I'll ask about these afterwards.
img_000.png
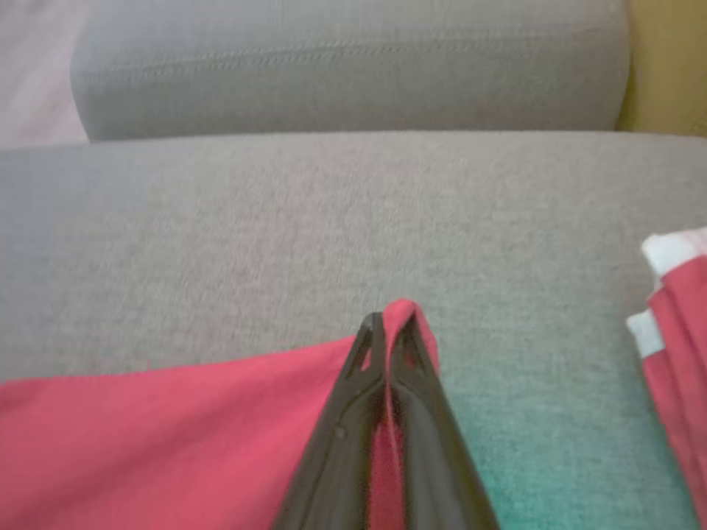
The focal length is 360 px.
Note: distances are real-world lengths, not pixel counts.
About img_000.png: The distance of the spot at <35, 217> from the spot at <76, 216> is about 1.0 inches.
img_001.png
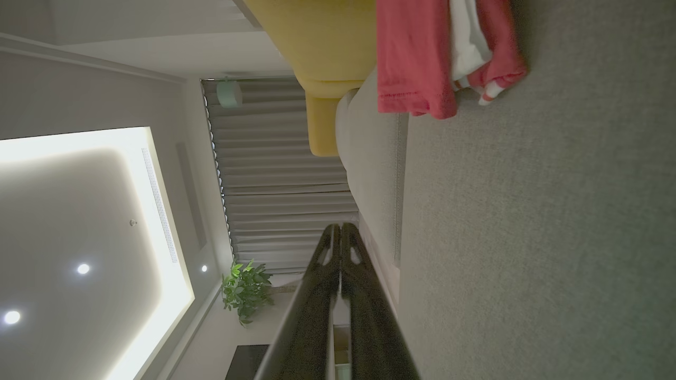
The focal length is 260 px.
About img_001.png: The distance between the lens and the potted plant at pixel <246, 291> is 132.5 inches.
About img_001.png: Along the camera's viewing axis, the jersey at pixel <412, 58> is 7.8 inches out.
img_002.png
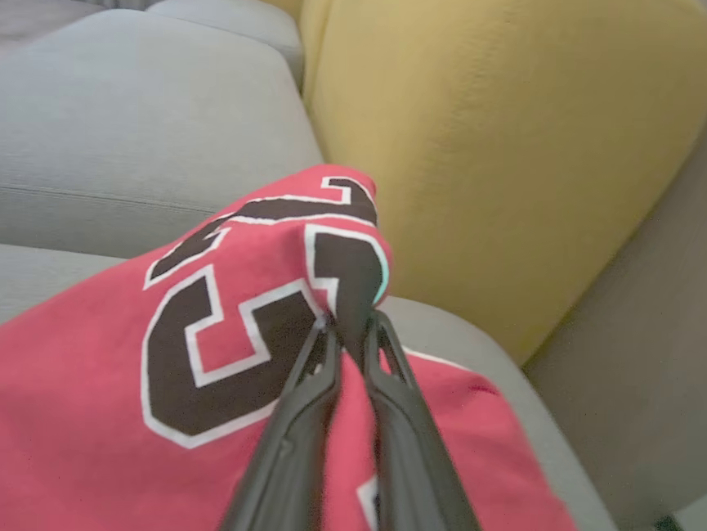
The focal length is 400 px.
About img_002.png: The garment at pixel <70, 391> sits 4.4 inches from the camera.
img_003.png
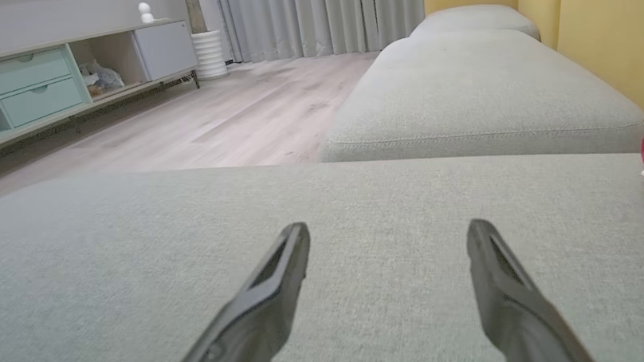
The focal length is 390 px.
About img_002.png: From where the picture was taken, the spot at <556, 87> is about 14.4 inches away.
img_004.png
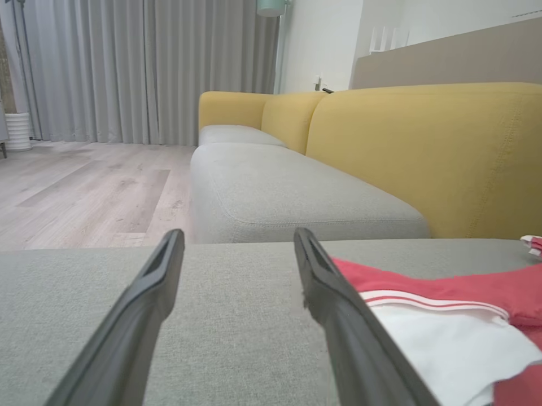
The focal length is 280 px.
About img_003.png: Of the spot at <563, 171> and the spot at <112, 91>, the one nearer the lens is the spot at <563, 171>.
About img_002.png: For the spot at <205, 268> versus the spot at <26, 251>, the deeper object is the spot at <26, 251>.
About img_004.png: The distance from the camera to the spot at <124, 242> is 42.1 inches.
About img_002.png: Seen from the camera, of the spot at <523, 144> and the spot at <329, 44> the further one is the spot at <329, 44>.
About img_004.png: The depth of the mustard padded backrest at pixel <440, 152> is 30.8 inches.
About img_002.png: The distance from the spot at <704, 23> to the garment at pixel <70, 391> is 21.3 inches.
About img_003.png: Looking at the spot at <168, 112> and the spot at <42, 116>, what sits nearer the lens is the spot at <42, 116>.
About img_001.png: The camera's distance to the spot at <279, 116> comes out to 136.1 inches.
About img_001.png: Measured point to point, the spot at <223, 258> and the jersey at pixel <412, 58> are 175.5 inches apart.
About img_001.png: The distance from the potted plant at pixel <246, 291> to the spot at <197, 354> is 33.5 inches.
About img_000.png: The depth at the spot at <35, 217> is 7.7 inches.
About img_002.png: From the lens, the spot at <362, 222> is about 4.3 inches away.
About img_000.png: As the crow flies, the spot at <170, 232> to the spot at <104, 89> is 10.6 inches.
